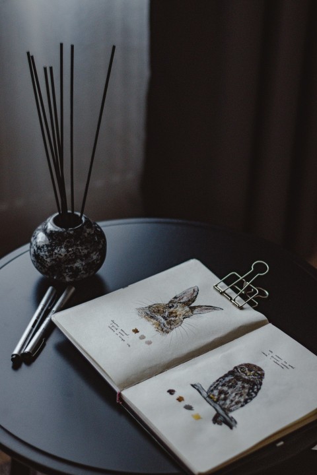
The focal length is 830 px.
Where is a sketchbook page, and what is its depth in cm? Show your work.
Location: (156, 322)
Edges: (72, 340), (259, 313)
Apparent span = √((259 - 72)² + (340 - 313)²) = 189 px
True span ≈ 22.7 cm
Depth = focal length · true span / apparent span = 830 · 22.7 / 189 = 99.7 cm
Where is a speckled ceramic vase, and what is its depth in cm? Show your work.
Location: (68, 247)
Edges: (30, 251), (106, 245)
Apparent span = √((106 - 30)² + (251 - 245)²) = 76 px
True span ≈ 10.0 cm
Depth = focal length · true span / apparent span = 830 · 10.0 / 76 = 109.2 cm
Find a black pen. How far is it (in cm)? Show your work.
Location: (45, 327)
Edges: (24, 361), (71, 285)
Apparent span = √((71 - 24)² + (361 - 285)²) = 89 px
True span ≈ 10.7 cm
Depth = focal length · true span / apparent span = 830 · 10.7 / 89 = 99.8 cm
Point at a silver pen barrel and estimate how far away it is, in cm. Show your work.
Location: (33, 323)
Edges: (12, 361), (53, 287)
Apparent span = √((53 - 12)² + (361 - 287)²) = 85 px
True span ≈ 10.4 cm
Depth = focal length · true span / apparent span = 830 · 10.4 / 85 = 101.6 cm
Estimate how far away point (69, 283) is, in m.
1.10
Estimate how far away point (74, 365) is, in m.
0.97
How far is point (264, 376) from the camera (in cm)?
92.7
